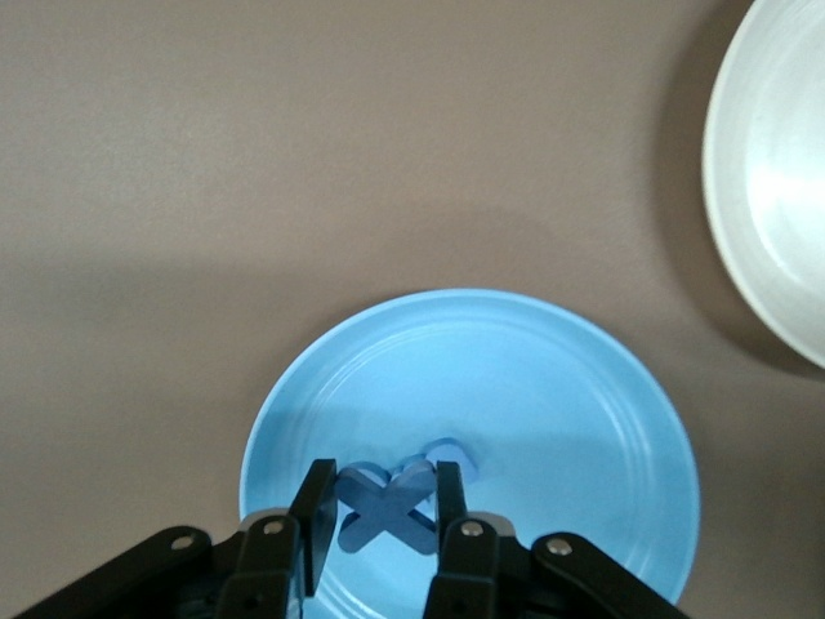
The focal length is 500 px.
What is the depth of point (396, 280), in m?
0.229
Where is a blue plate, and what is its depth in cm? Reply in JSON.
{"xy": [571, 432], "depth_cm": 22.7}
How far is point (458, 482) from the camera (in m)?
0.144
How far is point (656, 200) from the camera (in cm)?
21.7
